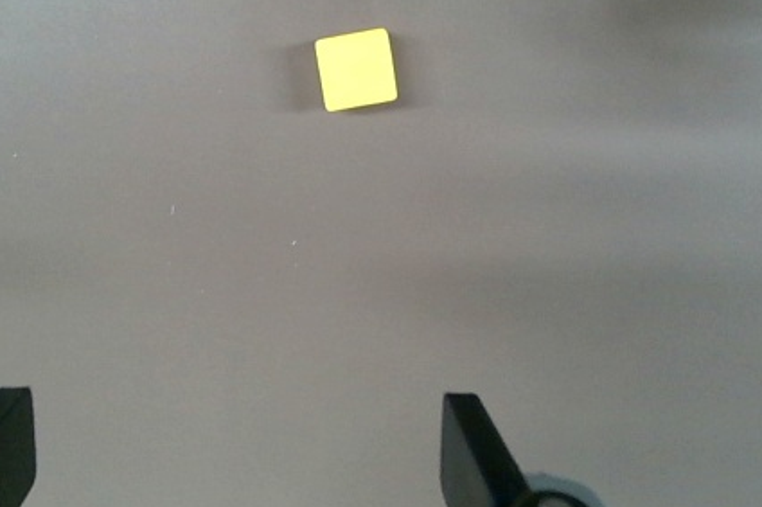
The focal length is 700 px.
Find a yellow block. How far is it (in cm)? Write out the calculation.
Pixel: (354, 63)
Endpoints: (319, 76), (392, 63)
Size in pixels = √((392 − 319)² + (76 − 63)²) = 74 px
True size ≈ 5.0 cm
Distance from the camera = focal length × true size / size in pixels = 700 × 5.0 / 74 = 47.3 cm
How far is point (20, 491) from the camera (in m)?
0.143
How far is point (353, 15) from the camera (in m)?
0.516
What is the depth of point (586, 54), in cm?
51.2
